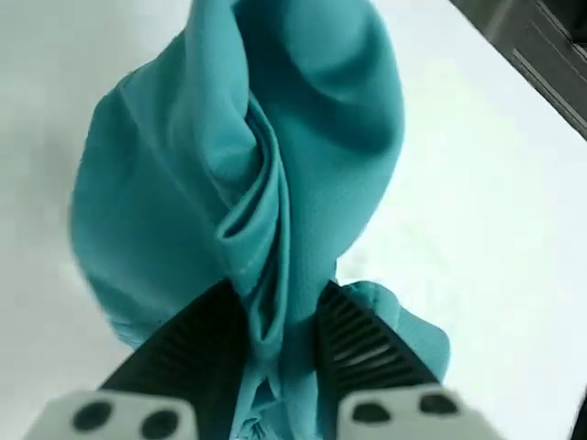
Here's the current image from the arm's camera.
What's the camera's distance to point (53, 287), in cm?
approx. 25.0 centimeters

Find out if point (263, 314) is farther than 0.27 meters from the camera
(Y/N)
N

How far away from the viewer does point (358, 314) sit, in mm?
approx. 110 millimeters

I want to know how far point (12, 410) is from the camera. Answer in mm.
approx. 240 millimeters

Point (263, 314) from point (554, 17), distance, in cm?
approx. 171.5 centimeters

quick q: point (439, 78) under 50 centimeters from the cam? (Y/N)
Y

